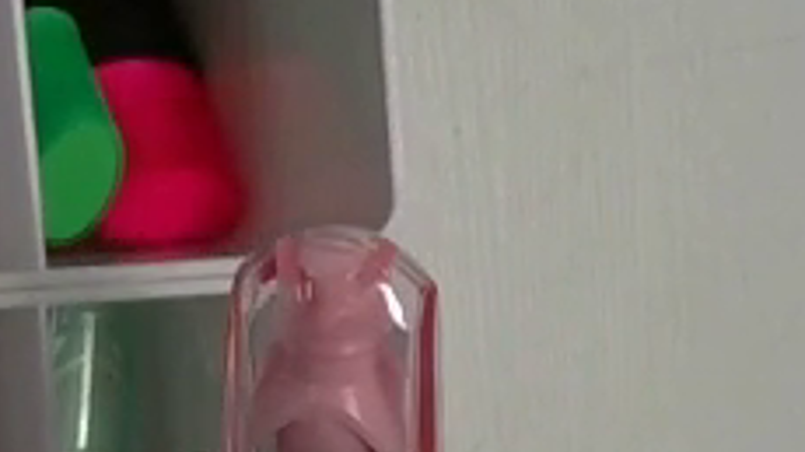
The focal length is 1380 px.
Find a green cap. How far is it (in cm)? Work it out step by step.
Location: (82, 148)
Edges: (65, 12), (87, 228)
Apparent size = √((87 - 65)² + (228 - 12)²) = 217 px
True size ≈ 3.7 cm
Depth = focal length × true size / apparent size = 1380 × 3.7 / 217 = 23.5 cm
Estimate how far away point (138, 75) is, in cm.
25.2
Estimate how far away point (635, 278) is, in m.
0.376
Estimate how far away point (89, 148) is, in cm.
21.8
